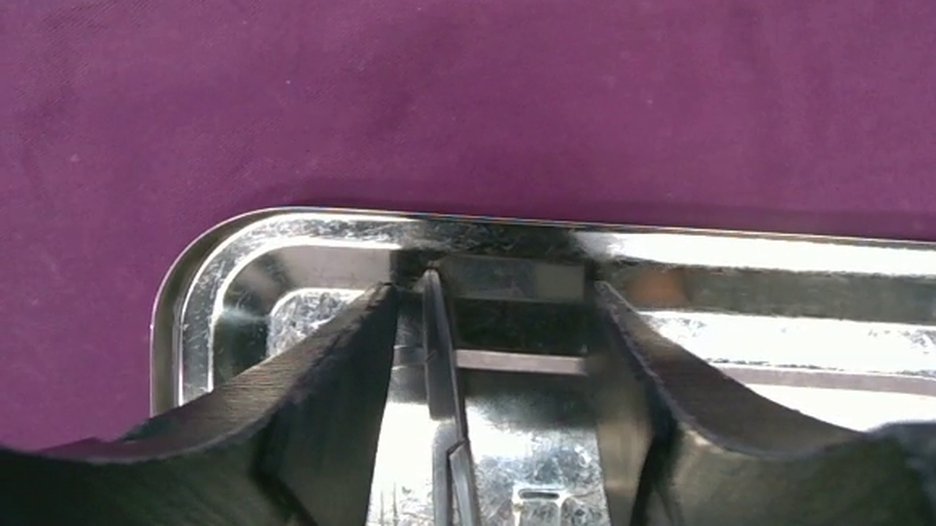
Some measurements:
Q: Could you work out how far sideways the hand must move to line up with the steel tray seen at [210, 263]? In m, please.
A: left by 0.069 m
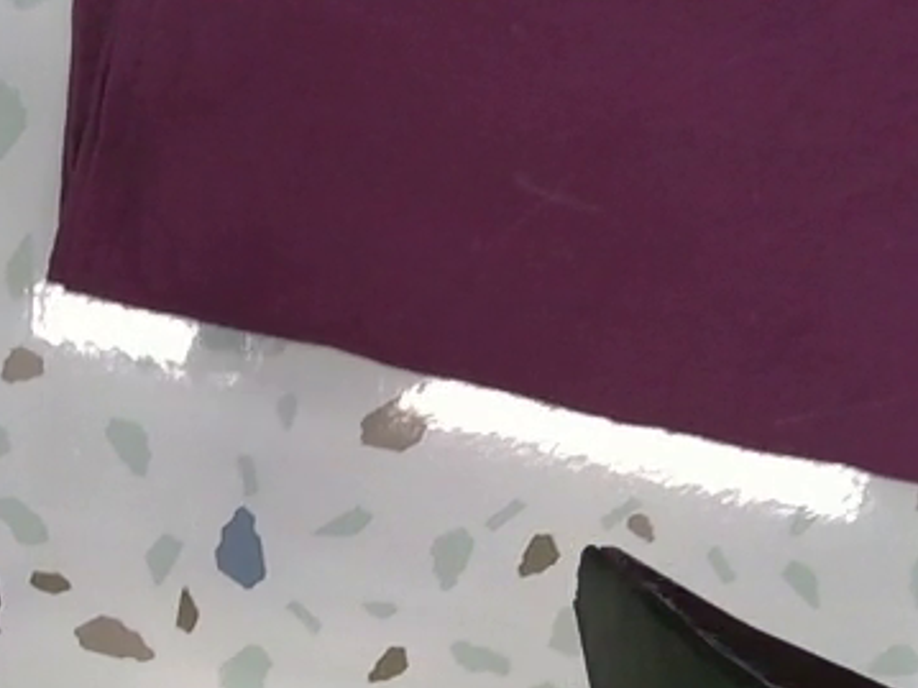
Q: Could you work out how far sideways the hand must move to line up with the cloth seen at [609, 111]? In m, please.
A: right by 0.066 m
